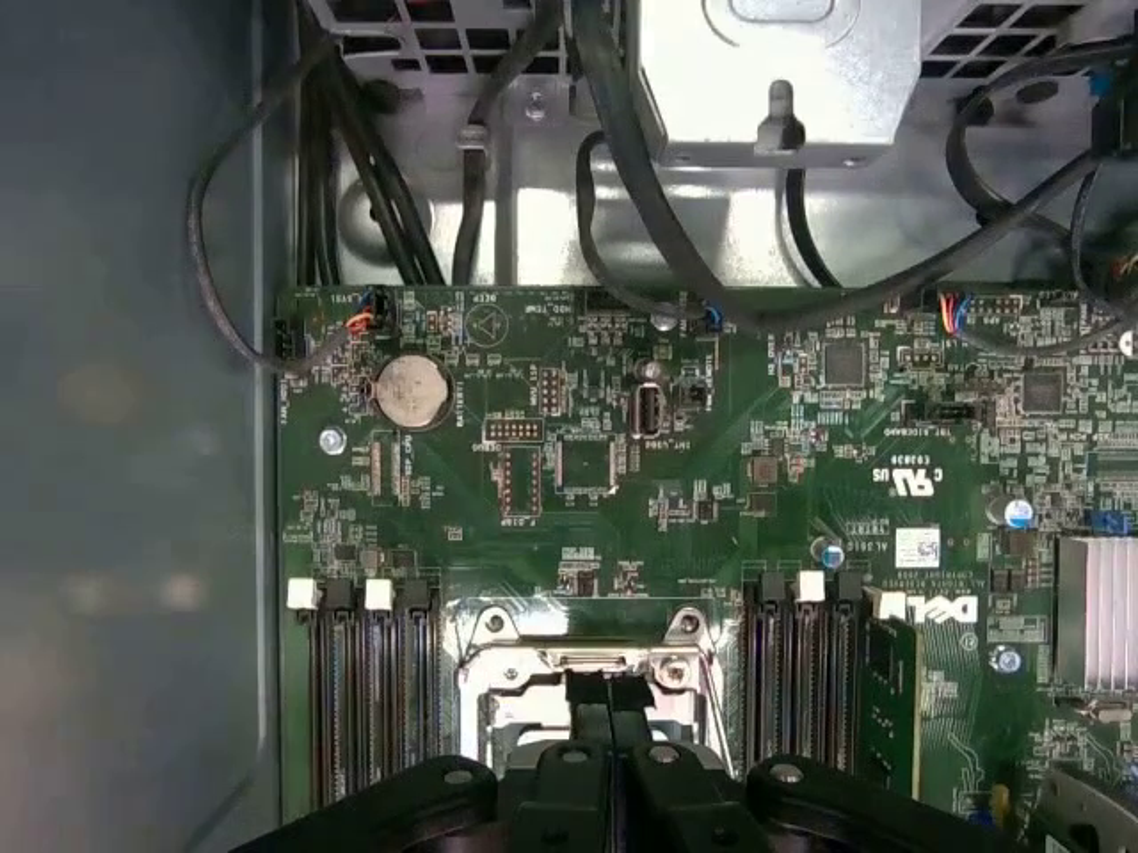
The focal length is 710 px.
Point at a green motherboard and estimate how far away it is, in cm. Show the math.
Location: (808, 528)
Opposite edges: (279, 551), (1058, 558)
Span in pixels = sqrt((1058 - 279)**2 + (558 - 551)**2) = 779 px
Actual span ~ 23.0 cm
Depth = focal length * actual span / span in pixels = 710 * 23.0 / 779 = 21.0 cm
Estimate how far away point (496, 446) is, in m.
0.204
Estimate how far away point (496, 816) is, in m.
0.105
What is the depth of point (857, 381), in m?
0.204
